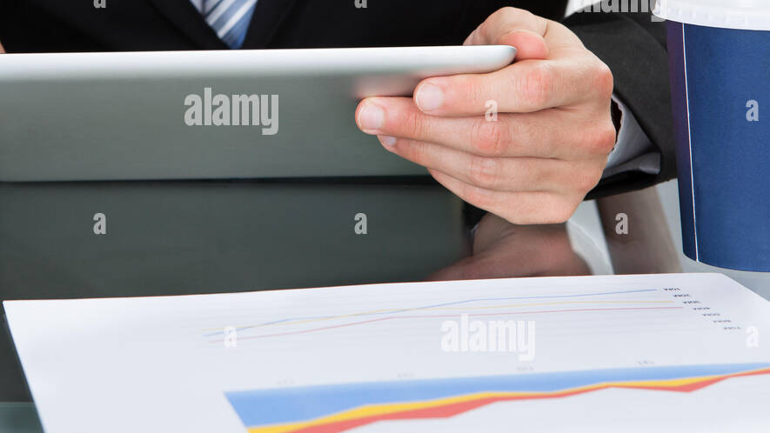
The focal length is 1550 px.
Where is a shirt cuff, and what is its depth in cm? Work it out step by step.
Location: (631, 147)
Opposite edges: (614, 94), (635, 169)
Apparent span = sqrt((635 - 614)**2 + (169 - 94)**2) = 78 px
Actual span ~ 3.4 cm
Distance from the camera = focal length * actual span / apparent span = 1550 * 3.4 / 78 = 67.6 cm
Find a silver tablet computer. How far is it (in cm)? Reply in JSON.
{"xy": [194, 109], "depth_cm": 62.7}
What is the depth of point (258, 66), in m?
0.59
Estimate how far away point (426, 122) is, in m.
0.61
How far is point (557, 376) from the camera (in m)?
0.49
